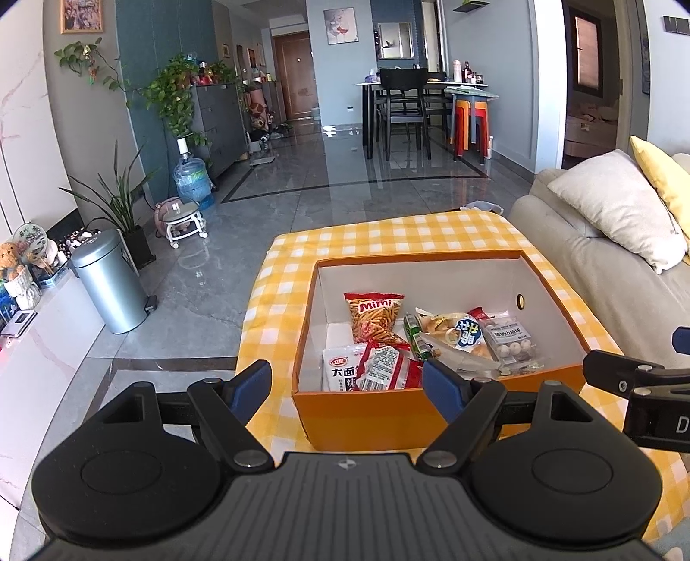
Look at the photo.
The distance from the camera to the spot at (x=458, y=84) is 2.44 meters.
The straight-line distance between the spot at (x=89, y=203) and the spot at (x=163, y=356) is 1.09 meters.
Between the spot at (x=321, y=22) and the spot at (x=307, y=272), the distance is 4.70 meters.
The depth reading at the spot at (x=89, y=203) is 1.32 meters.
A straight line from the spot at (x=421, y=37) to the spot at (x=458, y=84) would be 2.19 meters long.
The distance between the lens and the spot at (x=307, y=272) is 0.62 meters.
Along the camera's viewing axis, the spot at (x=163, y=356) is 1.02 meters out.
